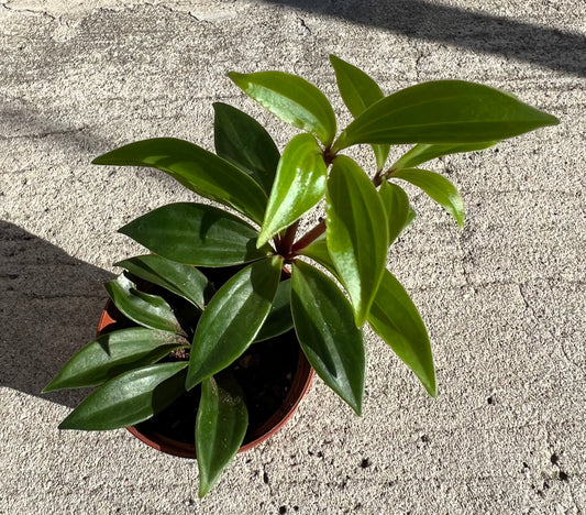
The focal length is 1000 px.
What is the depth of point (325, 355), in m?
0.451
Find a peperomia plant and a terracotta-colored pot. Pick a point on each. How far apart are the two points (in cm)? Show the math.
Peperomia plant: at (278, 245), depth: about 48.0 cm
Terracotta-colored pot: at (250, 439), depth: about 51.1 cm
Difference in the image plane: about 10.0 cm
Depth difference = 51.1 - 48.0 = 3.1 cm
Straight-line distance = sqrt(difference in the image plane^2 + depth difference^2) = sqrt(10.0^2 + 3.1^2) = 10.5 cm
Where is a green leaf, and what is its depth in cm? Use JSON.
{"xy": [444, 116], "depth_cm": 39.7}
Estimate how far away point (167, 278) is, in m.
0.495
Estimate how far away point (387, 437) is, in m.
0.573
